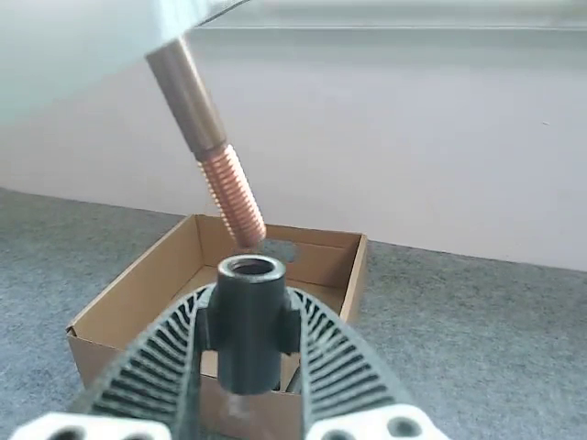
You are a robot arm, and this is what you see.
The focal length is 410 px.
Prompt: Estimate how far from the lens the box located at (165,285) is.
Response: Roughly 16.1in from the viewpoint.

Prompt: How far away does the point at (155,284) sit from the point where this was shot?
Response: Somewhere near 15.4in.

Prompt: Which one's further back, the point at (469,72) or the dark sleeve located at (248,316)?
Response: The point at (469,72) lies farther out.

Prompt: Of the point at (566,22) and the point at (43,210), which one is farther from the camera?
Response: I think the point at (43,210).

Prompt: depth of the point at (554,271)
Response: Roughly 17.8in.

